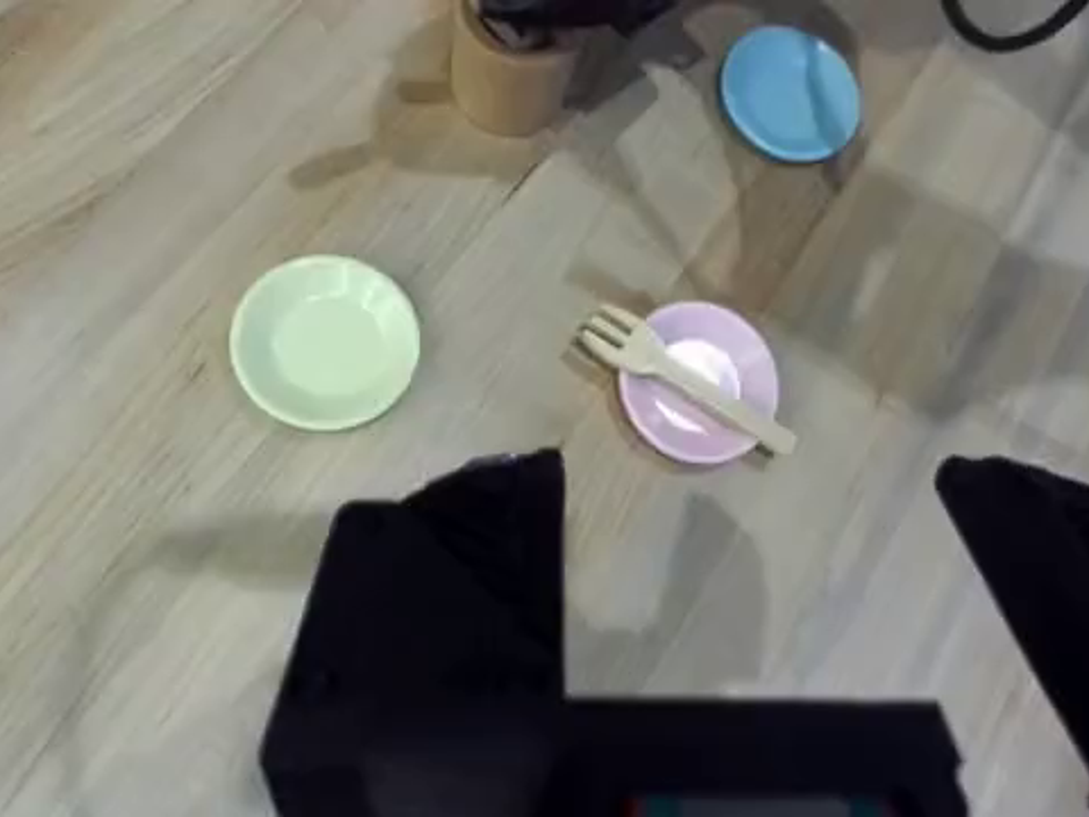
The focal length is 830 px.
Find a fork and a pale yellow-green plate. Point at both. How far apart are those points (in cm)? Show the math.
Fork: at (622, 341), depth ≈ 38.0 cm
Pale yellow-green plate: at (325, 325), depth ≈ 36.6 cm
Offset across the image ≈ 13.3 cm
Depth offset = 38.0 - 36.6 = 1.4 cm
Distance = sqrt(offset across the image^2 + depth offset^2) = sqrt(13.3^2 + 1.4^2) = 13.4 cm
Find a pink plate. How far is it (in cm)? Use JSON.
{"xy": [713, 341], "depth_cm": 40.1}
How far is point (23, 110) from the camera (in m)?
0.365
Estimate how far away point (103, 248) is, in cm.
35.9
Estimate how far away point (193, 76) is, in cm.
38.4
